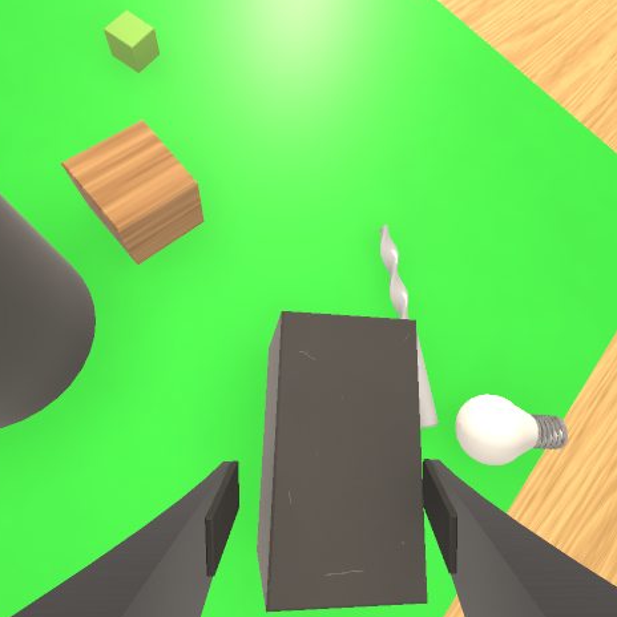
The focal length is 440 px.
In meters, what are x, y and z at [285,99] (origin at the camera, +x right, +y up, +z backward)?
(-0.014, 0.130, -0.273)

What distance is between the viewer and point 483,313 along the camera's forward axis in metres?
0.25

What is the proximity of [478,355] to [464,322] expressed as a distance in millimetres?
20

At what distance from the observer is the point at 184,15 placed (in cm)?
27.8

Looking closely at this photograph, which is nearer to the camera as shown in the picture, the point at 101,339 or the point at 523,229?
the point at 101,339

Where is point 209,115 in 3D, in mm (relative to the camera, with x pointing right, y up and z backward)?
(-58, 114, -262)

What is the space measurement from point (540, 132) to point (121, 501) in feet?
1.10

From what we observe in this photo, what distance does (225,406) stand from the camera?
0.722 ft

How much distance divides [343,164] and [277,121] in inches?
1.88

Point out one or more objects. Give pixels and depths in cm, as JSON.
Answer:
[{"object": "block", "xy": [342, 466], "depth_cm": 14.7}, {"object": "bulb", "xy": [504, 430], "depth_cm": 20.2}, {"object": "cube", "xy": [137, 190], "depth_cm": 19.9}]

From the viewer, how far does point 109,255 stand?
0.759 feet

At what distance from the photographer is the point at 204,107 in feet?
0.86

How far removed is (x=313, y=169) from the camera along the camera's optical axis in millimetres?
263

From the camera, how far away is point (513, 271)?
0.27 meters

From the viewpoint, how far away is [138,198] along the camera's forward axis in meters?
0.20

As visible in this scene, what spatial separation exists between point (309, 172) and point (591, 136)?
8.27 inches

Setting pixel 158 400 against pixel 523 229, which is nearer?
pixel 158 400

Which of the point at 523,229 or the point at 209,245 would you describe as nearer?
the point at 209,245
